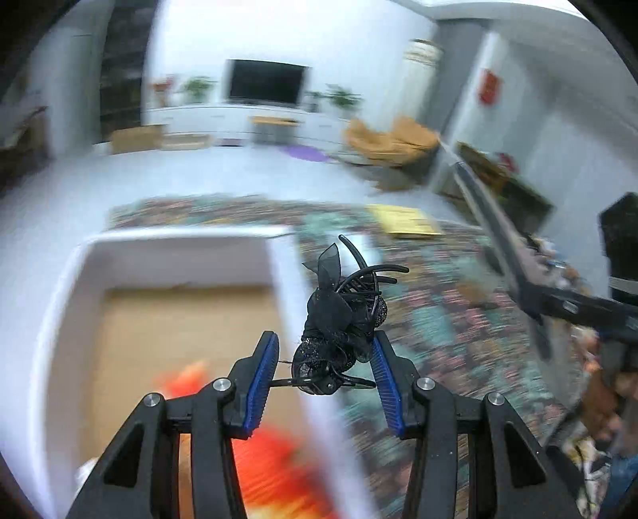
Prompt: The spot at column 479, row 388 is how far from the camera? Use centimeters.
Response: 33 cm

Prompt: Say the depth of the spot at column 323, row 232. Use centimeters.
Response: 52 cm

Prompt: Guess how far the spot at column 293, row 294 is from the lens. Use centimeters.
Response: 27 cm

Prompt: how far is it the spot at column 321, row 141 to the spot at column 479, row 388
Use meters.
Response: 2.70 m

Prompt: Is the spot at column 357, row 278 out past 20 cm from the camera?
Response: no

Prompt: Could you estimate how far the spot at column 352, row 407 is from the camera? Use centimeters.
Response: 28 cm

